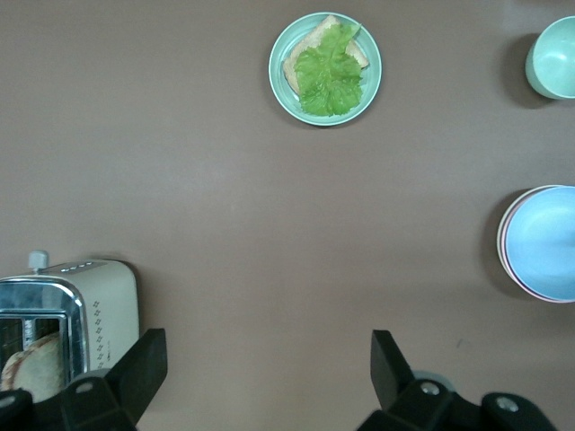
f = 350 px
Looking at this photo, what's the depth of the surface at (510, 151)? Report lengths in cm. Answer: about 63.4 cm
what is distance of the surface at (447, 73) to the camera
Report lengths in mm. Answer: about 630 mm
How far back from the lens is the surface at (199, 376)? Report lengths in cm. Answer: about 65.9 cm
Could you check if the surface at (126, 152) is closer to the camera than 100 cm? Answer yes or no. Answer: yes
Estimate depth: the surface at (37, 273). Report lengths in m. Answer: about 0.499 m
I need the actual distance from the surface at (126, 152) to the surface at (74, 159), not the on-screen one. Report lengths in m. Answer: about 0.100 m
